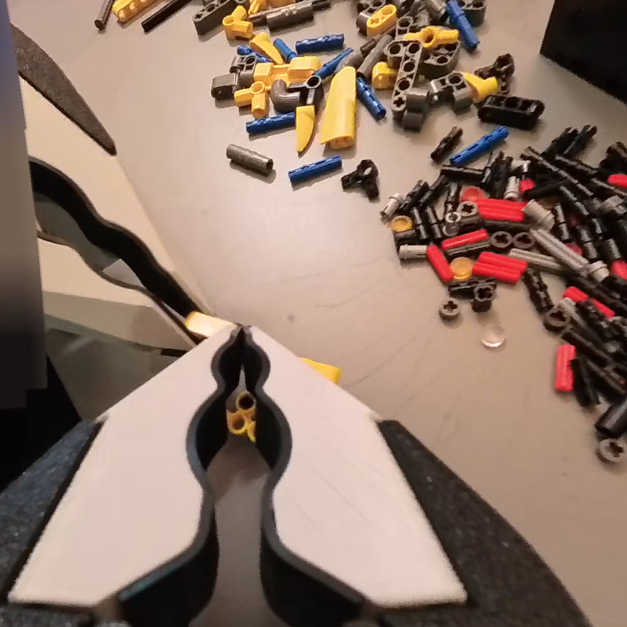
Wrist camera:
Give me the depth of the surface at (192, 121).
25.8 centimetres
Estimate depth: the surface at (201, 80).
27.1 centimetres
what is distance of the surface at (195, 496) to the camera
7.4 centimetres
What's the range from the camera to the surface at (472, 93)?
22.8 centimetres
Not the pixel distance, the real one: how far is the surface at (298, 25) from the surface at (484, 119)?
11.9 centimetres
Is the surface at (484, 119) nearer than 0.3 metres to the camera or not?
Yes
